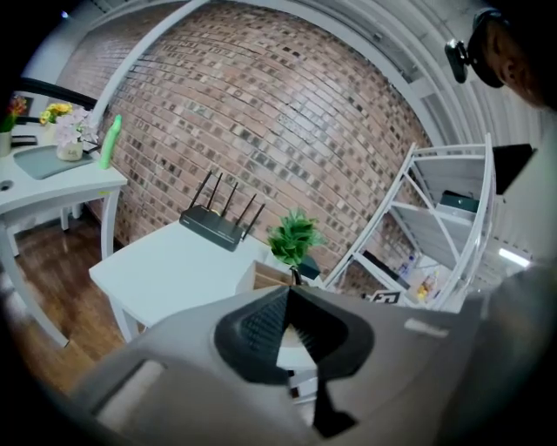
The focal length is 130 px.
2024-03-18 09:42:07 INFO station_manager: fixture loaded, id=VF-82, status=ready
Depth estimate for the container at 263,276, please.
28.9 centimetres
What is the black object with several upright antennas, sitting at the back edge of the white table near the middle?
A Wi-Fi router
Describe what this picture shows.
A fisheye view from a gripper camera shows a room with a brick-patterned wall, white tables holding a router, plants and other items, a white shelf on the right, and part of a person's face at the upper right.
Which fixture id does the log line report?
The log line reports fixture id VF-82.
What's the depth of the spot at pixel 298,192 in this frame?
70.4 centimetres
